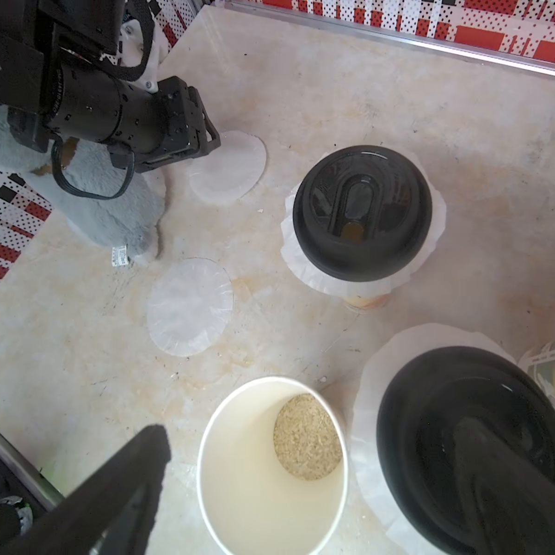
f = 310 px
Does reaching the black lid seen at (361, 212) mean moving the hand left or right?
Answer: Right
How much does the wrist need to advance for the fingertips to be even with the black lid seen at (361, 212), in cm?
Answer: 12.6 cm
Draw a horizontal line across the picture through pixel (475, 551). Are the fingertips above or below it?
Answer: Above
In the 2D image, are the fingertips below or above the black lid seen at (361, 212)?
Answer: Below
